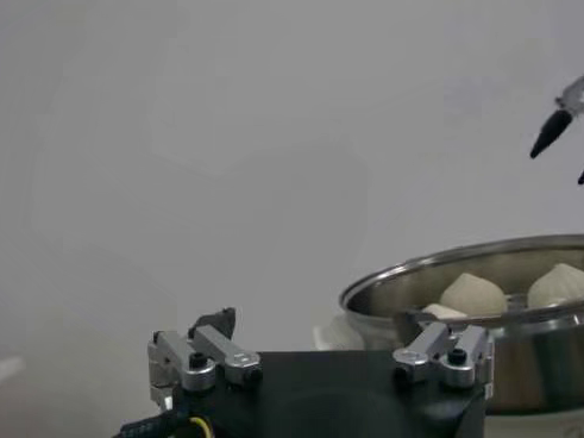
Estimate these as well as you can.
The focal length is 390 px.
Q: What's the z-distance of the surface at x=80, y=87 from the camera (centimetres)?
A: 69.5 centimetres
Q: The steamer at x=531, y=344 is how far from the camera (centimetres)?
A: 26.2 centimetres
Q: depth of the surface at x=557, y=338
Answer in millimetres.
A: 258 millimetres
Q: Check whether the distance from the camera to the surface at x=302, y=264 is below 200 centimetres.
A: yes
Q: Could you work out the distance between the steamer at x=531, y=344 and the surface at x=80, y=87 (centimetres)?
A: 76.1 centimetres
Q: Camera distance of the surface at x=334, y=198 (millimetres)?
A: 707 millimetres
